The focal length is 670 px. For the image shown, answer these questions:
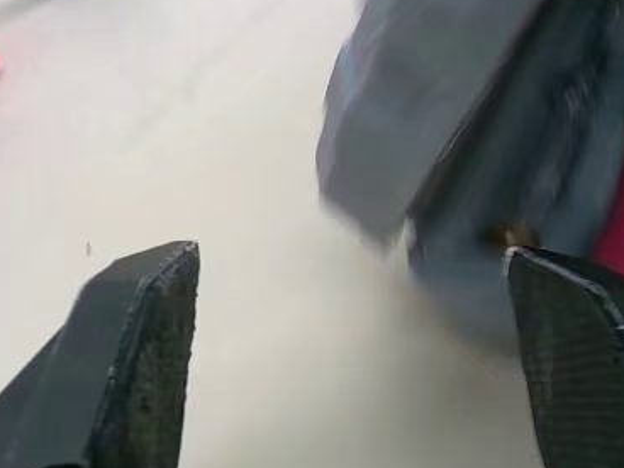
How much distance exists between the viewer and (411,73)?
0.342 feet

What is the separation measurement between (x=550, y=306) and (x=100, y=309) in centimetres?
5.3

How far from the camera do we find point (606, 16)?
181mm

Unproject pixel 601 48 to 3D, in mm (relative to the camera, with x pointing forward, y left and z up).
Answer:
(178, -76, 49)

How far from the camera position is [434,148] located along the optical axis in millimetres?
113

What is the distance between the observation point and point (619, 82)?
17.0cm

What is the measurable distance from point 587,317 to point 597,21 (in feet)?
0.441

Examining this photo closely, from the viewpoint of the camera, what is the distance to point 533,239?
144 millimetres

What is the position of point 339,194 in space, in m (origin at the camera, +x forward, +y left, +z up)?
(0.126, -0.005, 0.007)

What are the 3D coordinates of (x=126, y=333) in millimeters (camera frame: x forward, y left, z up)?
(66, 18, -10)

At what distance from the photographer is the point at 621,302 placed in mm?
68

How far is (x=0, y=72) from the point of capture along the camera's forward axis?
1.429ft

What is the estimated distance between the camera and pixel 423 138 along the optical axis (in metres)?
0.112

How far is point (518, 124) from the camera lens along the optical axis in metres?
0.153
